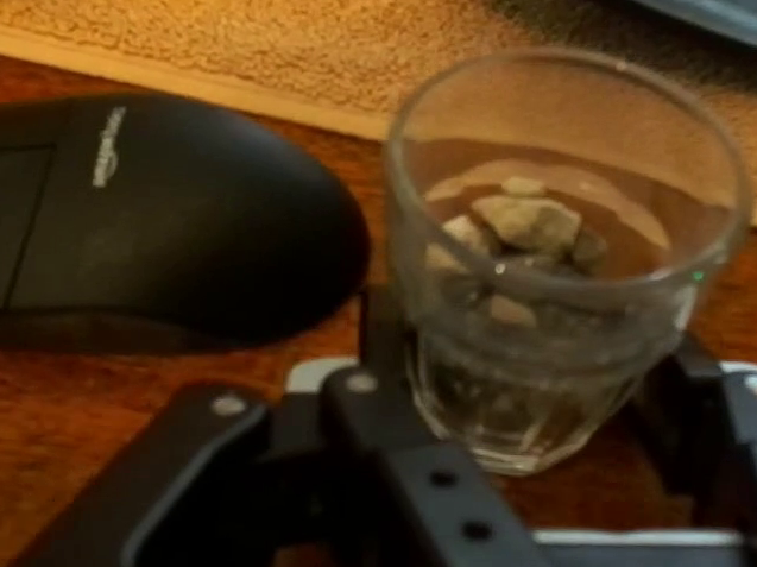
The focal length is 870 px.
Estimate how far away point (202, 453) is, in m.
0.107
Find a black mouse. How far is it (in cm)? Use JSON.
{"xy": [120, 222], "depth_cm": 15.9}
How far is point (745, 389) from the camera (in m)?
0.125
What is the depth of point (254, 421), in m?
0.115
